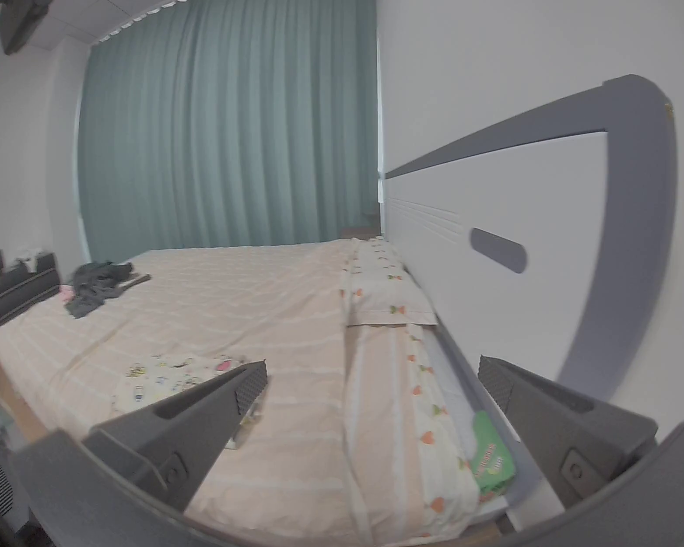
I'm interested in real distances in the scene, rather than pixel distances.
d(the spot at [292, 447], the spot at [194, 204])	2085 millimetres
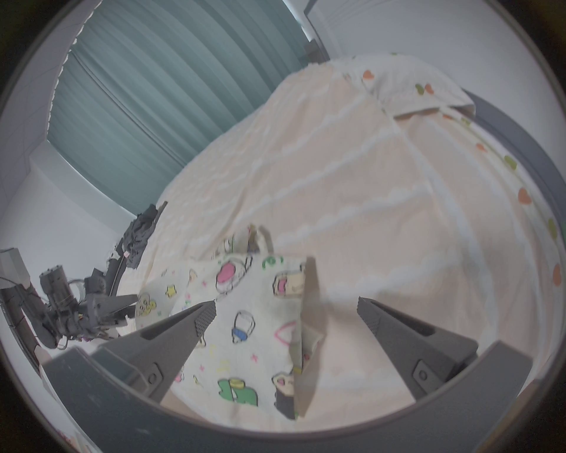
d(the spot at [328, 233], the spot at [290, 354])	123 millimetres
